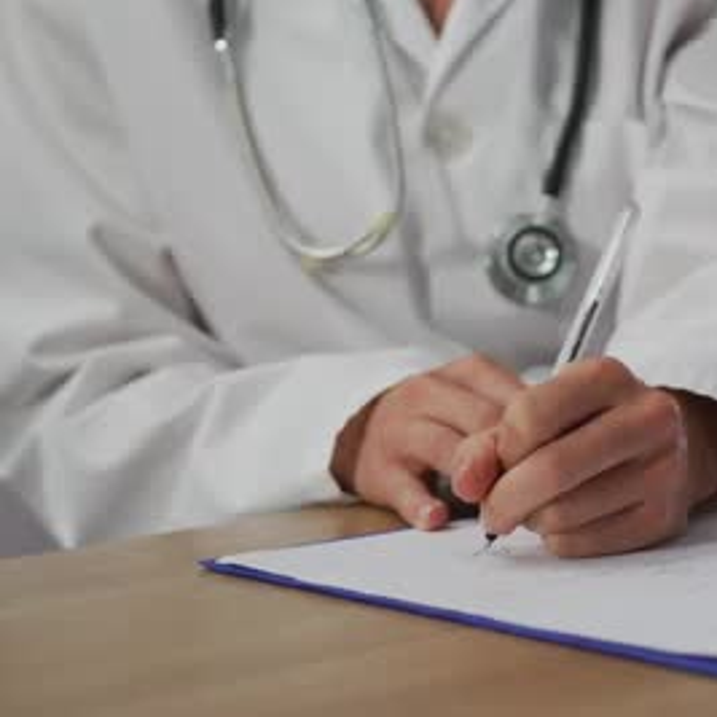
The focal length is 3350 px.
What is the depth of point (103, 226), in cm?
156.0
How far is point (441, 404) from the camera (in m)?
1.360
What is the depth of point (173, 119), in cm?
160.2
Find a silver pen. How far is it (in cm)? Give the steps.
Location: (592, 302)
Opposite edges: (482, 551), (632, 205)
Size in pixels = √((632 - 482)² + (551 - 205)²) = 377 px
Actual size ≈ 14.3 cm
Distance = focal length × actual size / size in pixels = 3350 × 14.3 / 377 = 127.1 cm
